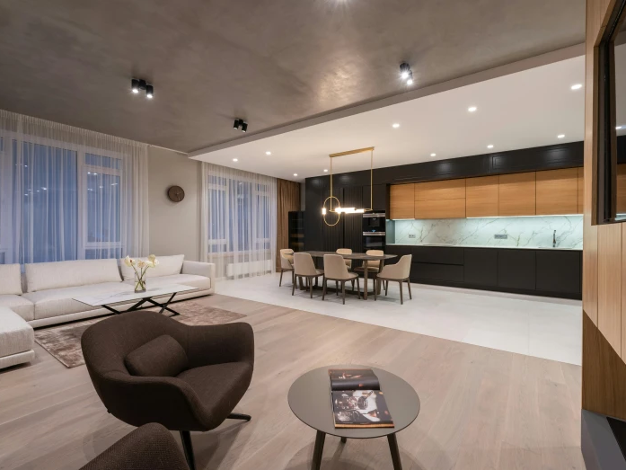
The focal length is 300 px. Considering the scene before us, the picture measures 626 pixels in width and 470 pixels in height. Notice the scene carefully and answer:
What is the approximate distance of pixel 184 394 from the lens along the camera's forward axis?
132 centimetres

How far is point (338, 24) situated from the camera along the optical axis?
2328 mm

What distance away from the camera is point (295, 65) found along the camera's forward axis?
2.91m

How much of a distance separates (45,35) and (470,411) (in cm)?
436

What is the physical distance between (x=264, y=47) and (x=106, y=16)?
1189 millimetres

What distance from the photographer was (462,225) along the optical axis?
21.4 ft

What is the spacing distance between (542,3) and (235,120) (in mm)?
3591

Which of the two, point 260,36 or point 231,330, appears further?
point 260,36

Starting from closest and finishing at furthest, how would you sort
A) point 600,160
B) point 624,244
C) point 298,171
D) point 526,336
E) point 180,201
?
point 624,244
point 600,160
point 526,336
point 180,201
point 298,171

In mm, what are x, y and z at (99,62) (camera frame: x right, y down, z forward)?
(-2058, -1662, 2934)

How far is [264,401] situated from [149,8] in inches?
117

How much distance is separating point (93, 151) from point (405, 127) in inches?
199

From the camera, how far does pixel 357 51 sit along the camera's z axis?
2667 millimetres

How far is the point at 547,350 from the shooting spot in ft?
9.83

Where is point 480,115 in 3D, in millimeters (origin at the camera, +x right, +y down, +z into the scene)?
(2167, -1541, 3814)

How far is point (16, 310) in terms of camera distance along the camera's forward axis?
3.47m

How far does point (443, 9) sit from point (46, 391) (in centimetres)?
409

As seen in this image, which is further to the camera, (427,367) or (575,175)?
(575,175)

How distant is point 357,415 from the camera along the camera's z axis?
1326mm

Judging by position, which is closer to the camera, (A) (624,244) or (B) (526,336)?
(A) (624,244)

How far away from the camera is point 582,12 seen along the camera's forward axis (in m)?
2.10

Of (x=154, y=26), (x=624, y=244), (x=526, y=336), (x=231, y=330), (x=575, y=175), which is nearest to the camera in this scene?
(x=624, y=244)

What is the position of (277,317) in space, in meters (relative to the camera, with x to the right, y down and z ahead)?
(-0.48, 1.14, 4.13)
